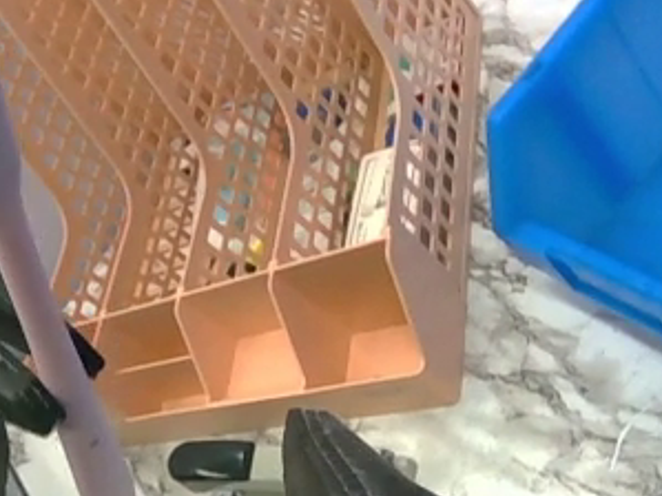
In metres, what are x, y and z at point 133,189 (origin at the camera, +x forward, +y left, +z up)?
(0.689, 0.158, 0.047)

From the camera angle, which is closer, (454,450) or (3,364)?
(3,364)

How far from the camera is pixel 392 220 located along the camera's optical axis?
0.501 metres

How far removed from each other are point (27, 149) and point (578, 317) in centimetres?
44.7

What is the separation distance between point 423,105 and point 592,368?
19.6 cm

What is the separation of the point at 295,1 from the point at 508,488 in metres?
0.360

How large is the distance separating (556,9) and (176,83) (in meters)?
0.270

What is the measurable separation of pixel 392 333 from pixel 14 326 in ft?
1.376

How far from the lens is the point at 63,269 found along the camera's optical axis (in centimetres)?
69.5

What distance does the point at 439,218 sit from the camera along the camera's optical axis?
0.552 meters

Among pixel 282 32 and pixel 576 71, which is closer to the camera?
pixel 576 71

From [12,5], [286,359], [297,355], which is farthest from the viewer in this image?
[12,5]

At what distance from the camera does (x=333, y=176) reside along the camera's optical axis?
63.1 cm

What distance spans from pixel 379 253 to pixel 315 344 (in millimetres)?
81

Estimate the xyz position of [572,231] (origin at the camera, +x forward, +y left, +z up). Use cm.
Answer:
(50.9, -13.0, 0.8)

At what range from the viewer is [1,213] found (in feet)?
0.364

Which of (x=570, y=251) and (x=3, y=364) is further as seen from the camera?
(x=570, y=251)

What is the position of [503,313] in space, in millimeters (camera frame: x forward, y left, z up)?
(534, -99, -39)

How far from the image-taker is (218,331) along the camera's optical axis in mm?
593

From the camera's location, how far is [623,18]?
0.475 meters

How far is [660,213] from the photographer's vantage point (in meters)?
0.506

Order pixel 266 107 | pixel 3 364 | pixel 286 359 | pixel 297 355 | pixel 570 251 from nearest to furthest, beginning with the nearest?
1. pixel 3 364
2. pixel 570 251
3. pixel 297 355
4. pixel 286 359
5. pixel 266 107

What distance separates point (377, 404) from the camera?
52.7 cm
